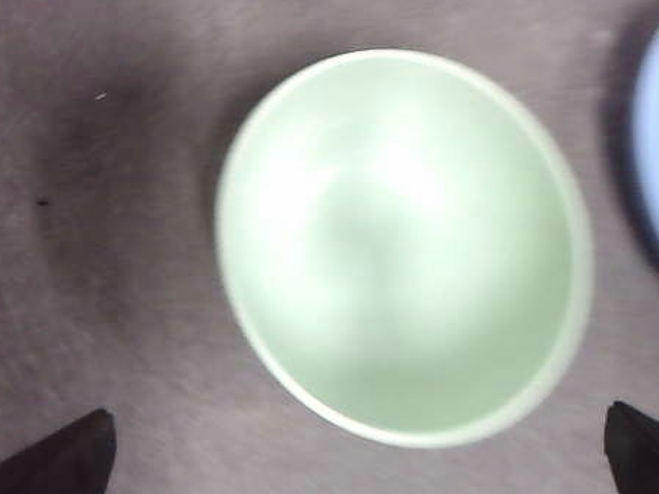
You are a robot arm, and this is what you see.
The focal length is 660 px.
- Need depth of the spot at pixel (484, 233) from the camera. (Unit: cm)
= 27.9
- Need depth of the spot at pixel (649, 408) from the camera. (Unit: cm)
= 30.3
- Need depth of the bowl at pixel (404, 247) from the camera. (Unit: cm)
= 28.8
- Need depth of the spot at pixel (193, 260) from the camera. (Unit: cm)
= 26.4
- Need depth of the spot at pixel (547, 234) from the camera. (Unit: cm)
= 26.3
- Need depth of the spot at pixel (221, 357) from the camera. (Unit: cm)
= 25.8
